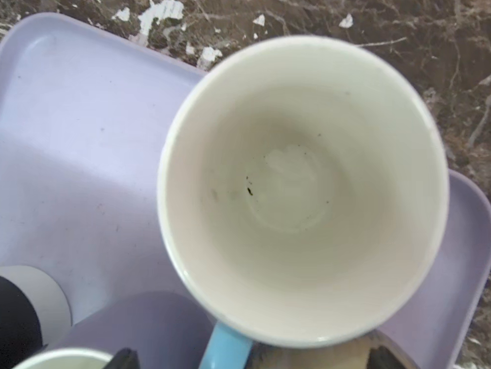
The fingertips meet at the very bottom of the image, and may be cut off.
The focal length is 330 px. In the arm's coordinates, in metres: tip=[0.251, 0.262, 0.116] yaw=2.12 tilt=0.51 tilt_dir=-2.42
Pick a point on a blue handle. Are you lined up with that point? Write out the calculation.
Blue handle: pixel (221, 362)
Spot straight below the gripper: (250, 345)
Gap right in the picture ≈ -0.010 m
Gap up in the picture ≈ -0.005 m
Picture right, in the arm's axes = (cos(yaw), sin(yaw)) = (cos(2.12), sin(2.12)) = (-0.522, 0.853)
Picture up, in the arm's axes = (-sin(yaw), cos(yaw)) = (-0.853, -0.522)
Move = gap right · picture right + gap up · picture up = -0.010 · (-0.522, 0.853) + (-0.005) · (-0.853, -0.522) = (0.009, -0.006) m
Goal = tip + move = (0.251, 0.262) + (0.009, -0.006) = (0.260, 0.256) m
Length of the move = √(0.009² + (-0.006)²) = 0.011 m
Lined up (within 0.02 m)? 0.011 < 0.02, so yes
